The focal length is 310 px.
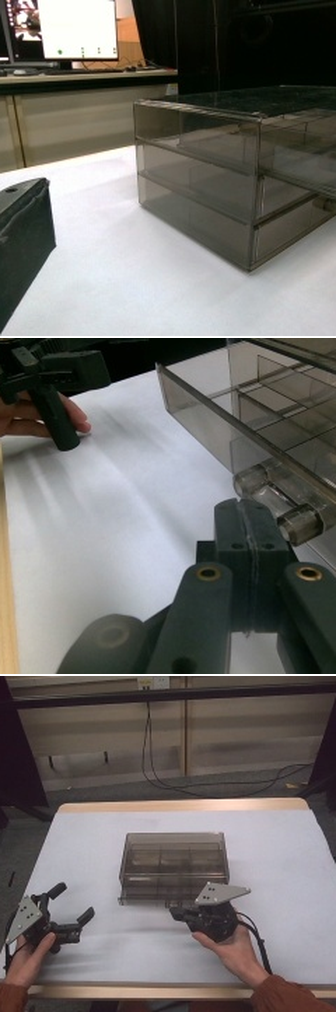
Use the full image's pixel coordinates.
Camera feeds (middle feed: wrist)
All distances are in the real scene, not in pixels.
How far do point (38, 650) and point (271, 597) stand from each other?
15.4cm

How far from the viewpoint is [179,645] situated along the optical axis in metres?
0.050

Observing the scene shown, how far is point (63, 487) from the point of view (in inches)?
11.21

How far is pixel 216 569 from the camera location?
7.0 centimetres

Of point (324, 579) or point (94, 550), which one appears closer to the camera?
point (324, 579)

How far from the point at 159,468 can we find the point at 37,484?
0.114m

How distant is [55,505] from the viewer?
0.269m

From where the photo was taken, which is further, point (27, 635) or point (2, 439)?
point (2, 439)

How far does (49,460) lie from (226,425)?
0.241 metres

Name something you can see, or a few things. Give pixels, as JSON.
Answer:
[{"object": "small clear cylindrical handle", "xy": [279, 508]}]

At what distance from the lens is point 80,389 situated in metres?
0.217

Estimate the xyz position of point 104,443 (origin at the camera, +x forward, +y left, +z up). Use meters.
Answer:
(0.325, 0.064, 0.064)

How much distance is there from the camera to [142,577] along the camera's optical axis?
19.5cm

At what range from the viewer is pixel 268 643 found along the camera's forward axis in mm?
148

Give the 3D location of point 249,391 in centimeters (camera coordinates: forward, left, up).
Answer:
(18.6, -5.2, 7.2)

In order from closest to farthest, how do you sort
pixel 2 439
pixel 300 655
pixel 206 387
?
1. pixel 300 655
2. pixel 206 387
3. pixel 2 439

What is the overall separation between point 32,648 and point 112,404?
29.3cm

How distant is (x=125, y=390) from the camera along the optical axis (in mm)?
413
